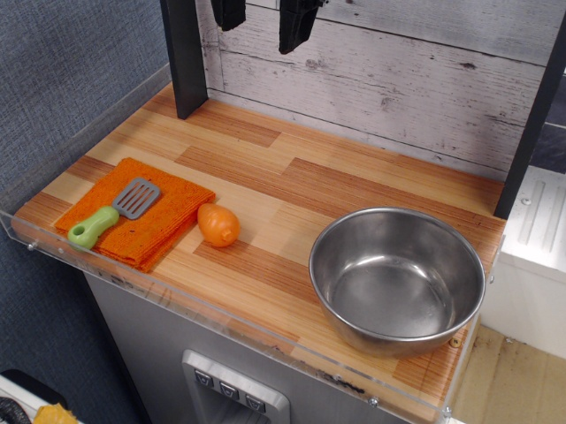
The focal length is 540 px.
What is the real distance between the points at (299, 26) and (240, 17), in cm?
7.1
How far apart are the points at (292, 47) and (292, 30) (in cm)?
1.4
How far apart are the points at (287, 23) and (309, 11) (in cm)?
1.7
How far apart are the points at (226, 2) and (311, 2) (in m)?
0.07
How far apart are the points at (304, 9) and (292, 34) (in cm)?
1.9
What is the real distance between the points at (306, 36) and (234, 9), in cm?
6.1
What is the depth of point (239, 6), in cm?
40.6
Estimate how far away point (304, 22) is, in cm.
38.2
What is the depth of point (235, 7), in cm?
40.3
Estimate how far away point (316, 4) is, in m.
0.35
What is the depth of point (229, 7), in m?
0.40
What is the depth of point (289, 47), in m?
0.38
